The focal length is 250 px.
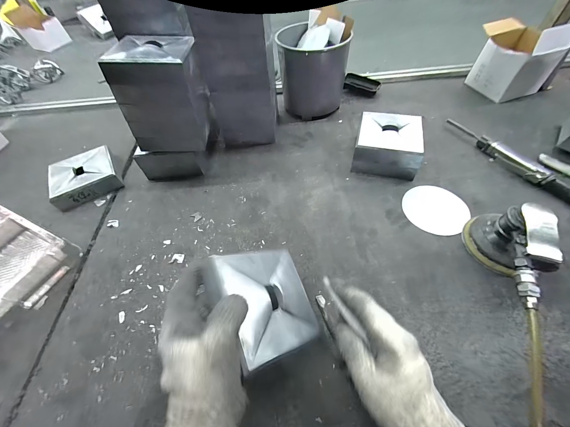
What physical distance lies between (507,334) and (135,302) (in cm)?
55.3

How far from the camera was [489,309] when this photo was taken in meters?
0.37

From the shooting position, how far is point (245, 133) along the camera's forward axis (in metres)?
0.61

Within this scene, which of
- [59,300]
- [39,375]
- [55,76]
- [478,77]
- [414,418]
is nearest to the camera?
[414,418]

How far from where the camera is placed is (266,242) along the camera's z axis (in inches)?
17.77

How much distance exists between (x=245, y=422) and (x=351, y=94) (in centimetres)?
79.7

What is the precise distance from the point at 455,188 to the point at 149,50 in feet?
2.03

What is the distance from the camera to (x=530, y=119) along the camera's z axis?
613mm

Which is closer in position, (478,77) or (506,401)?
(506,401)

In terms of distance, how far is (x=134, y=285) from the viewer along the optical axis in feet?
1.38

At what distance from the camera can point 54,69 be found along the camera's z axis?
929mm

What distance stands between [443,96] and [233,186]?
25.02 inches

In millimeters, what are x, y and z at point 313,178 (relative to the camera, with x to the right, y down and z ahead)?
(63, -77, 541)

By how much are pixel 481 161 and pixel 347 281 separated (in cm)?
42.9

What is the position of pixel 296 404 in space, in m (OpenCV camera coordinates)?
(0.015, 0.239, 0.310)

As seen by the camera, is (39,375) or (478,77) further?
(478,77)

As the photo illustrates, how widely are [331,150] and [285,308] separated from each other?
411 mm

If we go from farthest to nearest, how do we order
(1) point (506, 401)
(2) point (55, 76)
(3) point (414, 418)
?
(2) point (55, 76) > (1) point (506, 401) > (3) point (414, 418)

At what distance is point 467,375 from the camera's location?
0.31m

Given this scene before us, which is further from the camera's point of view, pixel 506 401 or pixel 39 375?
pixel 39 375

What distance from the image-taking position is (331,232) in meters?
0.45

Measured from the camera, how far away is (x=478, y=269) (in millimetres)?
397

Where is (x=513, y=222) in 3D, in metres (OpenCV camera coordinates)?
(0.335, 0.013, 0.362)
